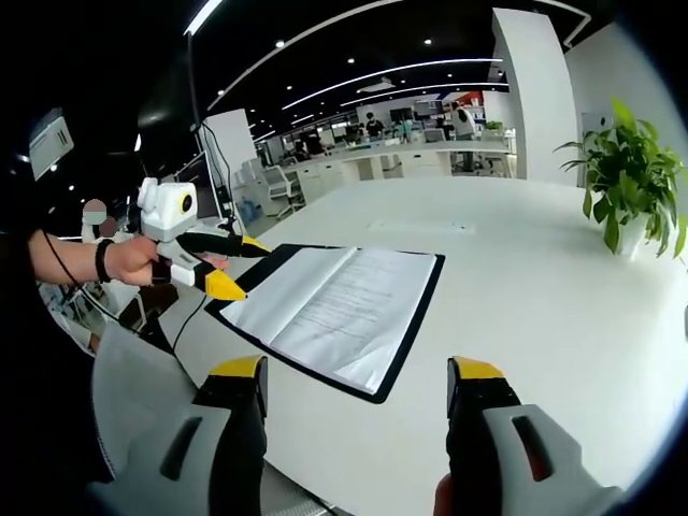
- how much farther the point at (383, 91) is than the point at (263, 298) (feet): 14.8
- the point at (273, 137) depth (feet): 16.4
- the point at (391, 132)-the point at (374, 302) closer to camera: point at (374, 302)
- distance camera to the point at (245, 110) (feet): 13.1
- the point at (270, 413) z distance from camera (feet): 0.7
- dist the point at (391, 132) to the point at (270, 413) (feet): 19.7
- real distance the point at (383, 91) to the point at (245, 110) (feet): 12.1
